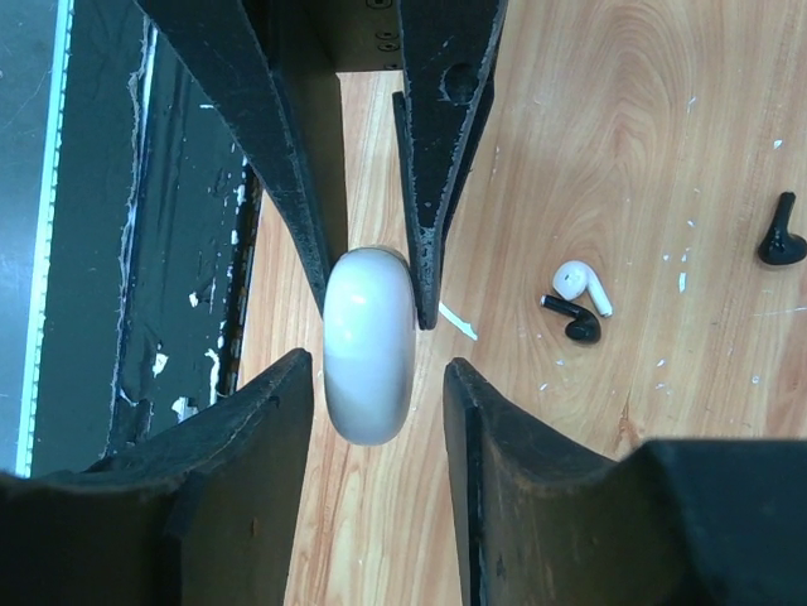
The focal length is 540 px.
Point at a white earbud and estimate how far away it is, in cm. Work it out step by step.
Pixel: (575, 278)
Edges: (556, 272), (606, 295)
Size in pixels = sqrt((606 - 556)^2 + (295 - 272)^2) = 55 px
Real size ≈ 2.7 cm
Depth = focal length * real size / size in pixels = 540 * 2.7 / 55 = 26.5 cm
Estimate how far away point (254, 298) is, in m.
0.293
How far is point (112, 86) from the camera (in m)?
0.297
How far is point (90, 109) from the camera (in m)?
0.301
